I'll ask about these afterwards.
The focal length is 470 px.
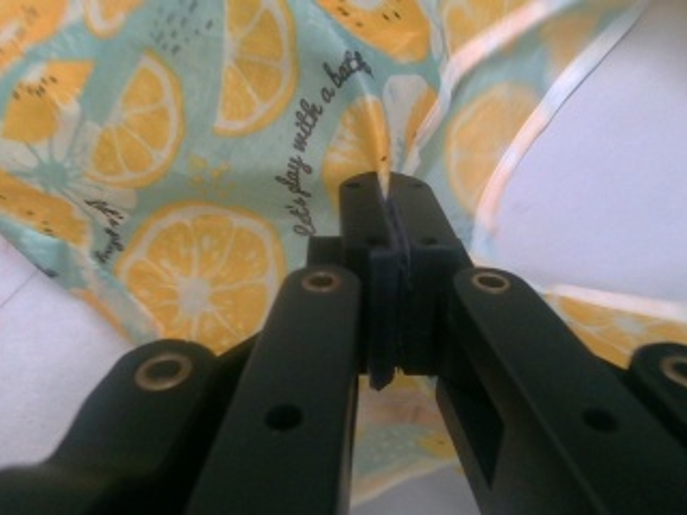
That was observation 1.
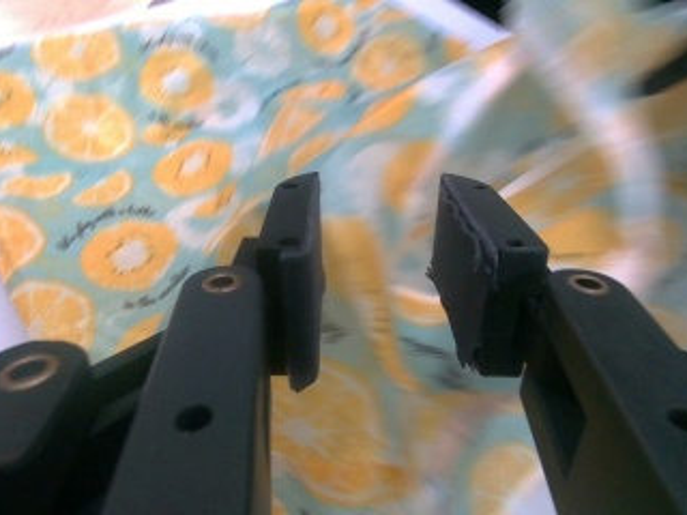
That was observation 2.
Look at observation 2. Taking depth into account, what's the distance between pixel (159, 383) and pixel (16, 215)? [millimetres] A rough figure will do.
253 millimeters or so.
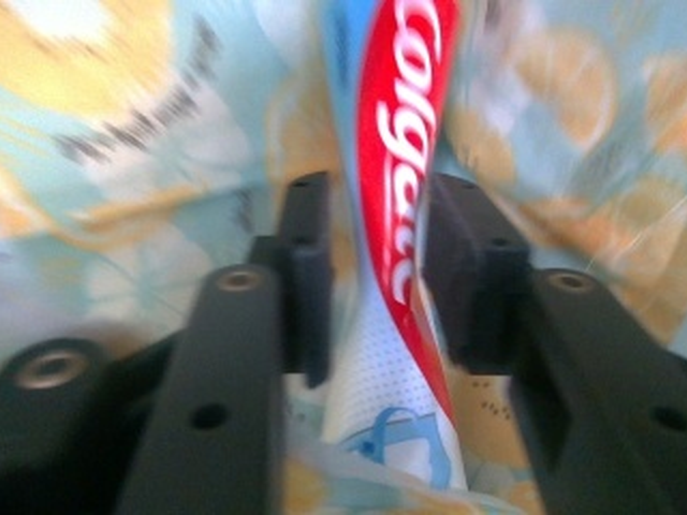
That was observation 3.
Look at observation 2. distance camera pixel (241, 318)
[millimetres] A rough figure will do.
That's 72 millimeters.
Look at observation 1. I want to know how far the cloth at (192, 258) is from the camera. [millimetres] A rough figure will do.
I'd estimate 139 millimeters.
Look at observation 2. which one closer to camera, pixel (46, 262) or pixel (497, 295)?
Pixel (497, 295) is nearer.
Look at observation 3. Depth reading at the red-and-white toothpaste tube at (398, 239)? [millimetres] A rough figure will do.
99 millimeters from the camera.
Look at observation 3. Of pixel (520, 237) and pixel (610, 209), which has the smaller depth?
Pixel (520, 237), I think.
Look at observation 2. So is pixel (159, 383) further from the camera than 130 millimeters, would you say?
no
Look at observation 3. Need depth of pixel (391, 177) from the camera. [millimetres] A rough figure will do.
96 millimeters.
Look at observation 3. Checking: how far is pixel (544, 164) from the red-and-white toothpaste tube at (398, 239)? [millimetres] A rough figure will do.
Just about 58 millimeters.
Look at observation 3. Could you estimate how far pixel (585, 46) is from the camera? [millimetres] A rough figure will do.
Depth: 115 millimeters.
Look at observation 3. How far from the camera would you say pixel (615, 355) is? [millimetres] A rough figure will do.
That's 61 millimeters.
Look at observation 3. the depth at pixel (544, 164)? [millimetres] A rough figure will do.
It's about 130 millimeters away.
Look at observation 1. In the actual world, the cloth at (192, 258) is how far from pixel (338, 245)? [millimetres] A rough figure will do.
Straight line: 59 millimeters.
